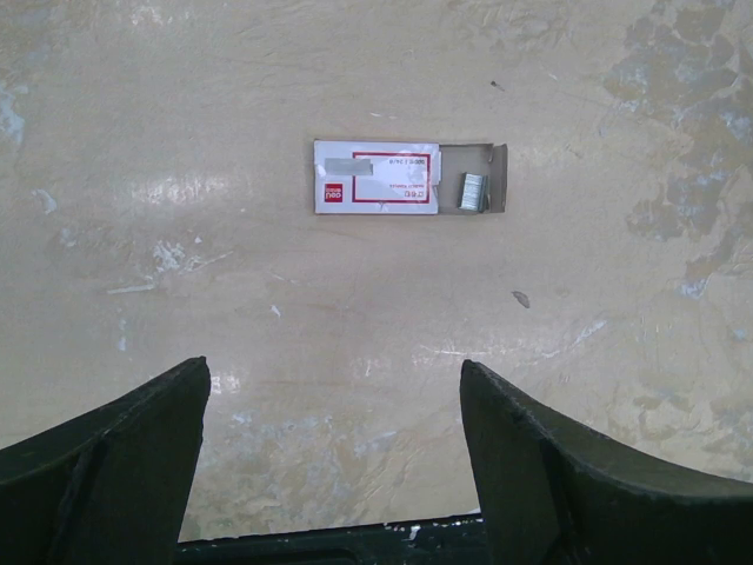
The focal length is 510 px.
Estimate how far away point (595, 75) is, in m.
0.289
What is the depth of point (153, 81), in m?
0.268
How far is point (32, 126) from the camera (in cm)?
26.6
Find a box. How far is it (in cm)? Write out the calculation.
Pixel: (380, 177)
Edges: (315, 177), (506, 178)
Size in the image = sqrt((506 - 315)^2 + (178 - 177)^2) = 191 px
Physical size ≈ 10.7 cm
Depth = focal length * physical size / size in the image = 510 * 10.7 / 191 = 28.6 cm
